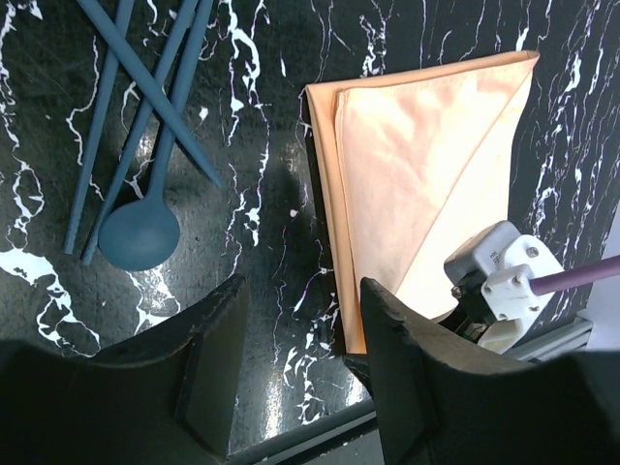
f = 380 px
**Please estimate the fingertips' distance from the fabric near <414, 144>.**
roughly 210 millimeters

